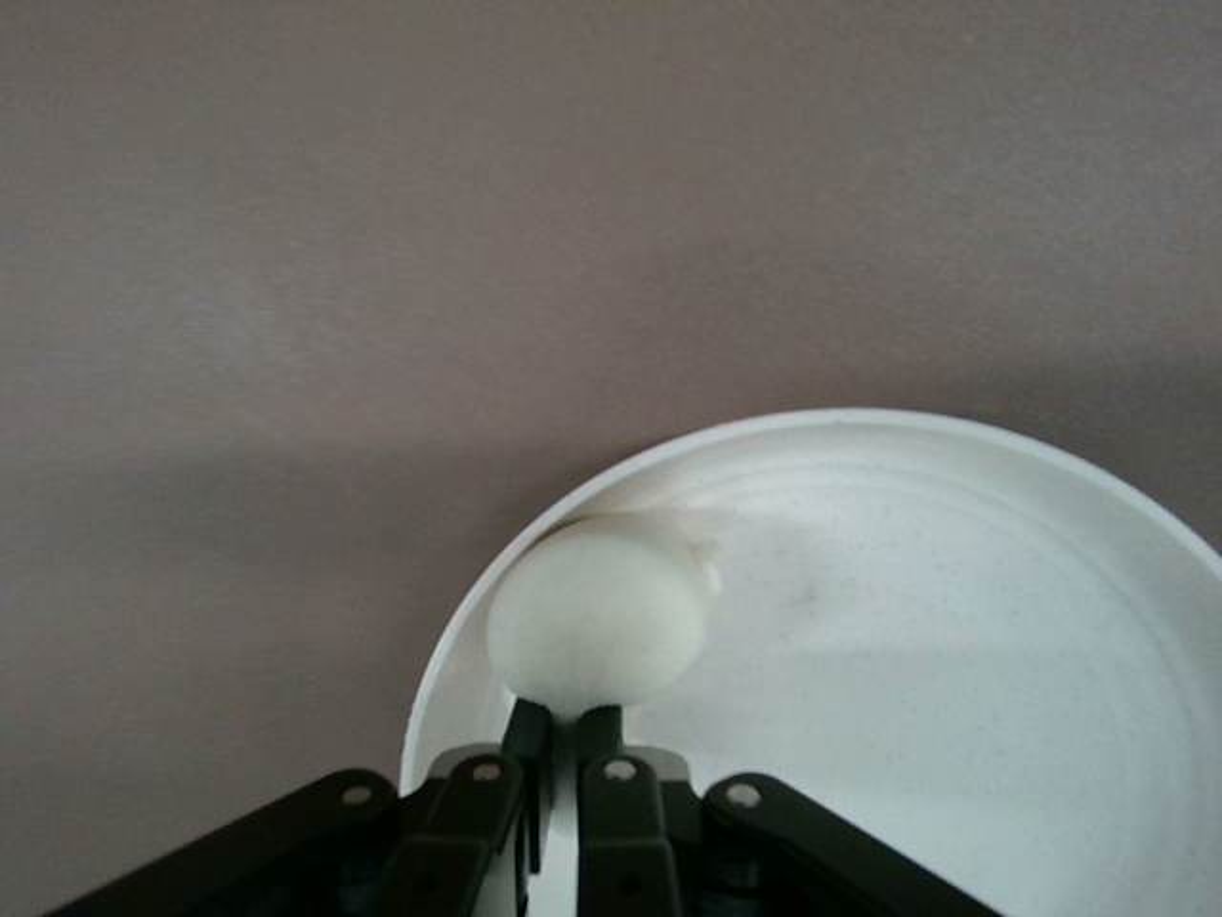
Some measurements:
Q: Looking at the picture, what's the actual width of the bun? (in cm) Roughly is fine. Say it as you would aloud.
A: Four centimetres.
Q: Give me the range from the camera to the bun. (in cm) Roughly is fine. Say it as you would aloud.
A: Fourteen centimetres.
